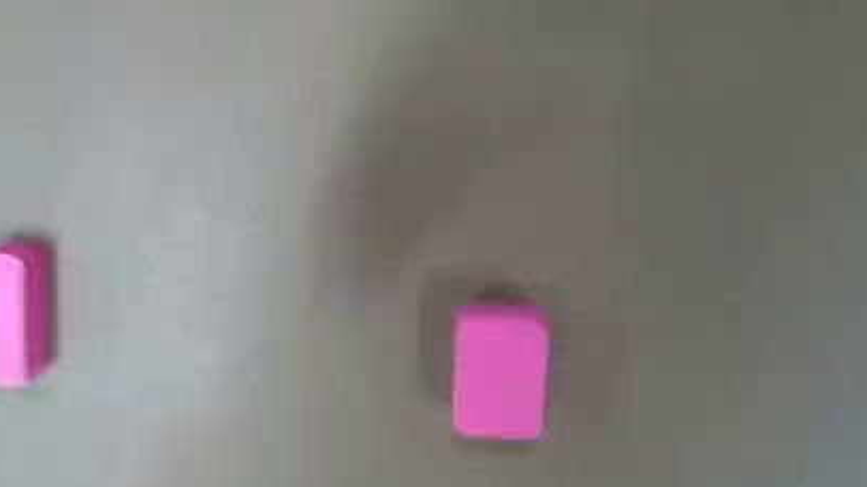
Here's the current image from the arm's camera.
Question: Find the depth of the pink block at pixel [500, 338].
A) 12 cm
B) 21 cm
Answer: B

Question: I need the width of the pink block at pixel [500, 338].
A) 1 cm
B) 4 cm
C) 2 cm
Answer: C

Question: how long is the thing, the pink block at pixel [500, 338]
A) 3 cm
B) 2 cm
Answer: A

